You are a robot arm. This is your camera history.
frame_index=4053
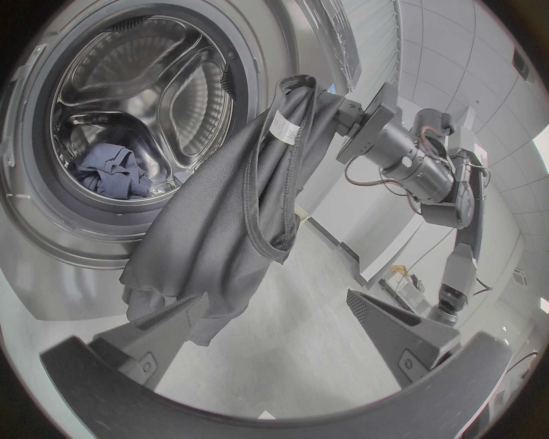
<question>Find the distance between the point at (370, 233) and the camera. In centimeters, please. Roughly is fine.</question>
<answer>Around 221 centimeters.</answer>
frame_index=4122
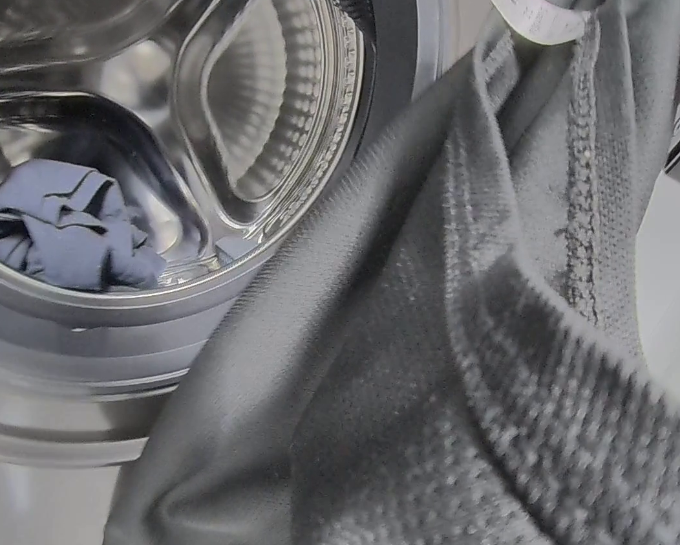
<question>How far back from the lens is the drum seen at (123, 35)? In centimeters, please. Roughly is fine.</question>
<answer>I'd say 28 centimeters.</answer>
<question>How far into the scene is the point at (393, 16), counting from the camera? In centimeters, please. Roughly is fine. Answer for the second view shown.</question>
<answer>That's 16 centimeters.</answer>
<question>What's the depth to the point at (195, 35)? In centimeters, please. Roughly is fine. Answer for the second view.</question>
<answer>Somewhere near 32 centimeters.</answer>
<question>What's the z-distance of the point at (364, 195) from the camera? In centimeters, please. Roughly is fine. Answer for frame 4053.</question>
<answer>Approximately 211 centimeters.</answer>
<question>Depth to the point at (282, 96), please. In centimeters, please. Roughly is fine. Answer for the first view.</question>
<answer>I'd say 11 centimeters.</answer>
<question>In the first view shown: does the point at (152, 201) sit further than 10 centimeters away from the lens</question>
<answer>yes</answer>
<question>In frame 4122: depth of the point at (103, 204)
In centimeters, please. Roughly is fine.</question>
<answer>The point at (103, 204) sits about 28 centimeters away.</answer>
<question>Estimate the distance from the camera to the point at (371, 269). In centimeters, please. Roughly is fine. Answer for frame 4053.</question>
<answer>148 centimeters, roughly.</answer>
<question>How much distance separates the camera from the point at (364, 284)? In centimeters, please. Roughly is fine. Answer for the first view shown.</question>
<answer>Somewhere near 151 centimeters.</answer>
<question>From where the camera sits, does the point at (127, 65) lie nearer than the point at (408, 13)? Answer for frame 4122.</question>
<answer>no</answer>
